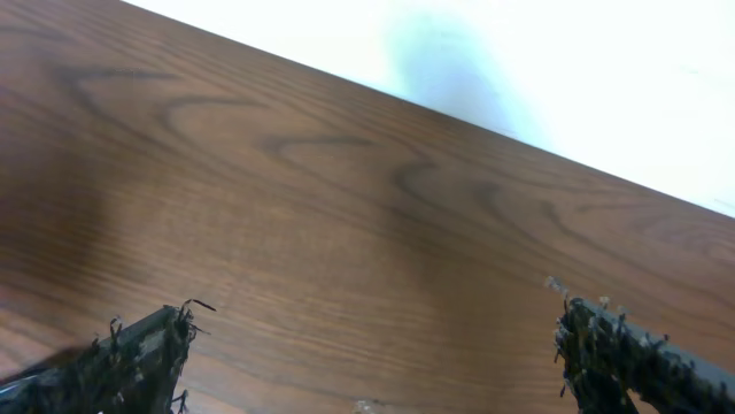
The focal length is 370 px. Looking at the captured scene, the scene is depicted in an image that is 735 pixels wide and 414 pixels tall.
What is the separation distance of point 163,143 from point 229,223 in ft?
0.331

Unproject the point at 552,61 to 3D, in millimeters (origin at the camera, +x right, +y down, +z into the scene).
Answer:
(164, -125, 322)

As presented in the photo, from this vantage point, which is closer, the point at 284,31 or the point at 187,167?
the point at 187,167

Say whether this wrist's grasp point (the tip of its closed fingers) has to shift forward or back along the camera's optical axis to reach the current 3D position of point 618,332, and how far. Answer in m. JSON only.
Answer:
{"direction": "back", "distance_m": 0.021}

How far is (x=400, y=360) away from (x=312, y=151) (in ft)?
0.702

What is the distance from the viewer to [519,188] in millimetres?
411

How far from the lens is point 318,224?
13.89 inches

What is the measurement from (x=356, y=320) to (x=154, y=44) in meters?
0.343

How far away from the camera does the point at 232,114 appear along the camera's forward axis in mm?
372

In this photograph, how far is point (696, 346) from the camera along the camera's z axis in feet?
1.283

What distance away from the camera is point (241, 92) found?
38.2cm

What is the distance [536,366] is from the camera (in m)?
0.350

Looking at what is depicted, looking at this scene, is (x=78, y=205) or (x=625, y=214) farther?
(x=625, y=214)

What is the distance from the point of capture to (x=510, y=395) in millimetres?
337

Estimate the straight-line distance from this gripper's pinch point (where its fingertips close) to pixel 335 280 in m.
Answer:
0.248

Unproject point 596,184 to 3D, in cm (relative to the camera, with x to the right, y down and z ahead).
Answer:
(27.3, -2.4, 43.4)

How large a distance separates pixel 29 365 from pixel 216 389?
0.135 metres

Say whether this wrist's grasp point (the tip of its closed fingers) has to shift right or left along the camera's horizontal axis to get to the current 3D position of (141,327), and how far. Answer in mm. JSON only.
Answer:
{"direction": "left", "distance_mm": 48}

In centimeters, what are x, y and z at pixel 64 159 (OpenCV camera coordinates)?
(-26.4, -4.0, 32.6)

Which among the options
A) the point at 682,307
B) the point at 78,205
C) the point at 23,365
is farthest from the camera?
the point at 682,307

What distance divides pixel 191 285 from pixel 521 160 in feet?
1.196

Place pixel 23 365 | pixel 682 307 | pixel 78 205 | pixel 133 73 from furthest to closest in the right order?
pixel 682 307 > pixel 133 73 > pixel 78 205 > pixel 23 365

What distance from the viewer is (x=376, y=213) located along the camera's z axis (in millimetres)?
368

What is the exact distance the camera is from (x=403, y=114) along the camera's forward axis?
41.2 cm

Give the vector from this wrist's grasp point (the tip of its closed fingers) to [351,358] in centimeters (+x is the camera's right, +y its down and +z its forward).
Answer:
(-1.0, 9.7, 22.6)

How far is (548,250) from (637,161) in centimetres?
14.7

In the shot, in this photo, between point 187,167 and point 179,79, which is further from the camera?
point 179,79
